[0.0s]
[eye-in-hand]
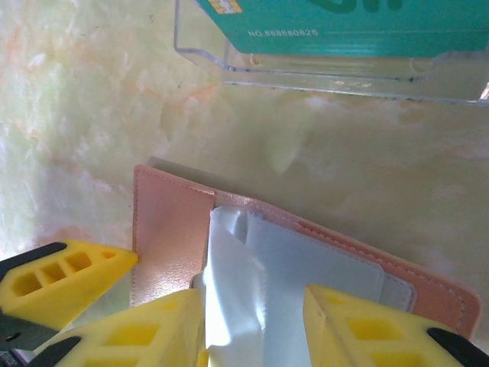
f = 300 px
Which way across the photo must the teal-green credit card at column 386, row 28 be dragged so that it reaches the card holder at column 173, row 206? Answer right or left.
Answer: left
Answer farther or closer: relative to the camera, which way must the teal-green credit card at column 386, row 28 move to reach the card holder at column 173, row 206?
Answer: farther
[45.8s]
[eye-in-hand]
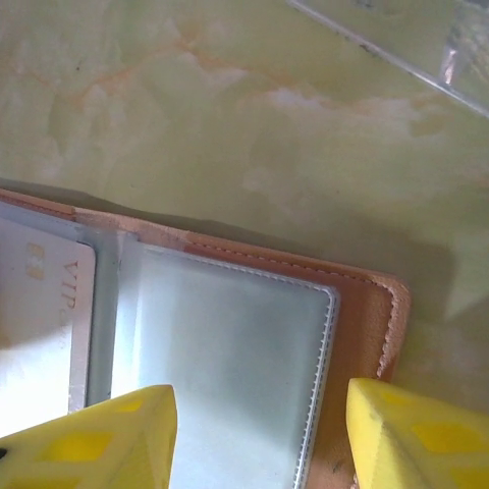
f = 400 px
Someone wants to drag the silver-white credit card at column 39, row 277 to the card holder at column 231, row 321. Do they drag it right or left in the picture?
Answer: right
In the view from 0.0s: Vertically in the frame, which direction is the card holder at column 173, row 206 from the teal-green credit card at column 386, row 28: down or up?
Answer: down
